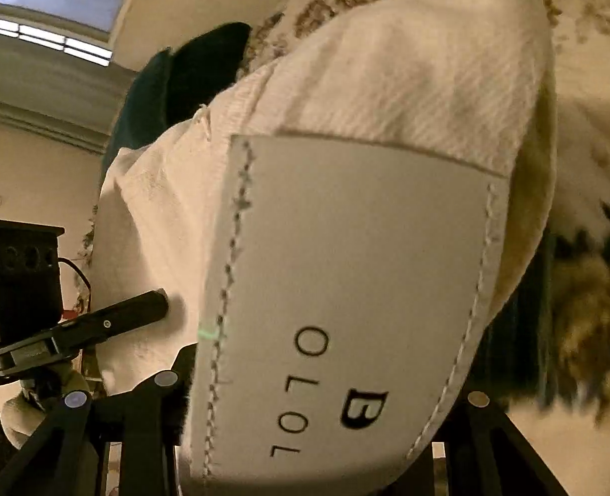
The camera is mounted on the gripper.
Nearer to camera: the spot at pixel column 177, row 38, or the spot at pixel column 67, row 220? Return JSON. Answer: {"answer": "spot at pixel column 177, row 38"}
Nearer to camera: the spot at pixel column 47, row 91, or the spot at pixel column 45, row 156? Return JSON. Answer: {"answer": "spot at pixel column 47, row 91"}
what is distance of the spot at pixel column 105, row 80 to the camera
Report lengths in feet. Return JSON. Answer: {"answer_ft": 4.6}
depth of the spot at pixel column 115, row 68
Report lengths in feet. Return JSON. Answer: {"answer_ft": 4.4}
